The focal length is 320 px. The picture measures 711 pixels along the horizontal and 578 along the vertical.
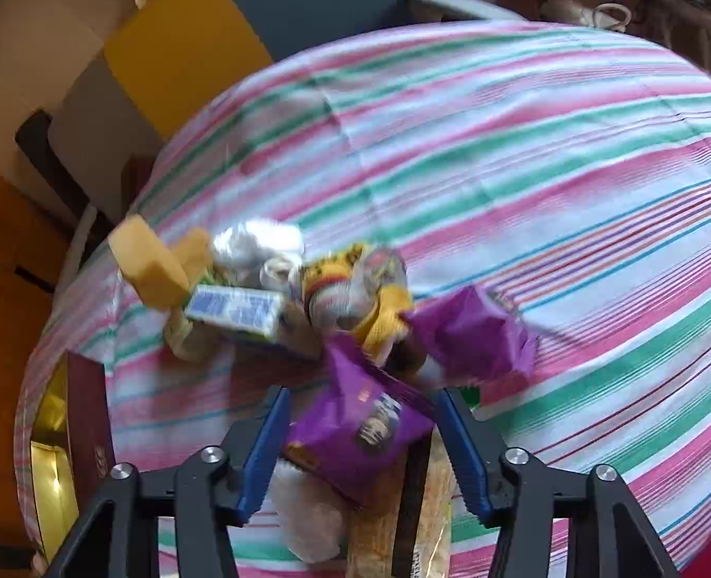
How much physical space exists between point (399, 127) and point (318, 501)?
28.0 centimetres

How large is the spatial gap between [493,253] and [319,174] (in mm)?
164

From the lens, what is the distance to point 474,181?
205 millimetres

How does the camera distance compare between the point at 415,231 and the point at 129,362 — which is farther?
the point at 129,362

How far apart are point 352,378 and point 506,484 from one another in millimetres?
67

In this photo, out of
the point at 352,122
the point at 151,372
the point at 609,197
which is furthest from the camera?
the point at 352,122

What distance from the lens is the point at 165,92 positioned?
24.73 inches

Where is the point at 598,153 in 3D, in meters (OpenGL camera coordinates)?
(0.181, 0.106, -0.175)

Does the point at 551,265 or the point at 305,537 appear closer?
the point at 305,537

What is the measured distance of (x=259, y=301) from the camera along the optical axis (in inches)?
6.21

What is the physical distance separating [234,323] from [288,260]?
0.180 feet

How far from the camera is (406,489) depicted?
0.114m

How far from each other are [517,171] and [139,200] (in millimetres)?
470

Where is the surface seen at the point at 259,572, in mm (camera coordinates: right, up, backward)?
(-60, -171, -132)

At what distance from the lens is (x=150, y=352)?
0.833 ft

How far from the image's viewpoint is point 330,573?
0.402 feet

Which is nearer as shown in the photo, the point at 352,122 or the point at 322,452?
the point at 322,452

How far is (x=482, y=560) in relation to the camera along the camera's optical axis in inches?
4.00

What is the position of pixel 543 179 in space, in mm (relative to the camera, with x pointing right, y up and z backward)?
(128, 77, -185)

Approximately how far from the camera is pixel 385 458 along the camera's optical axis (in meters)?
0.108

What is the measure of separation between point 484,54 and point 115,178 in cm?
103.5

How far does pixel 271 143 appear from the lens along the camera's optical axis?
1.007 ft

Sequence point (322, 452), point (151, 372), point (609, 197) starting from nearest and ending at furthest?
point (322, 452), point (609, 197), point (151, 372)
